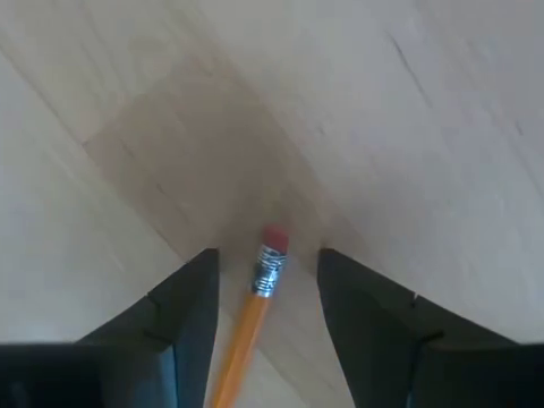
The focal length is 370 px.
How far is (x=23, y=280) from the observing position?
0.364 feet

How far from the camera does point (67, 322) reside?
11.5 cm

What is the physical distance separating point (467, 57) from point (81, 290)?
13.0cm

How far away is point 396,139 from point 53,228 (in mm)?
104

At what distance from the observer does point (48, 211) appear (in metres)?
0.106

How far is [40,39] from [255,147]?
0.214ft

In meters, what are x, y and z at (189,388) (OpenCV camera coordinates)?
(-0.014, 0.032, 0.062)

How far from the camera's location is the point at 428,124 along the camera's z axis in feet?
0.335

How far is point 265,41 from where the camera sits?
9.6cm

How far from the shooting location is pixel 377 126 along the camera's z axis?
0.102 m

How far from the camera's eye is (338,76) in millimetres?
98

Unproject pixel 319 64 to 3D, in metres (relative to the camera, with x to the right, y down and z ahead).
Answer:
(0.012, -0.037, 0.097)

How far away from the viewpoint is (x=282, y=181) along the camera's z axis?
0.105 meters

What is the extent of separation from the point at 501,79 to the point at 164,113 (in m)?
0.090

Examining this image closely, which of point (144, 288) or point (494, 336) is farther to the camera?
point (144, 288)

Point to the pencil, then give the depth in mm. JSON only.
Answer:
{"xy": [253, 323], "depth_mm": 114}

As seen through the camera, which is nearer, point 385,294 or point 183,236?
point 385,294
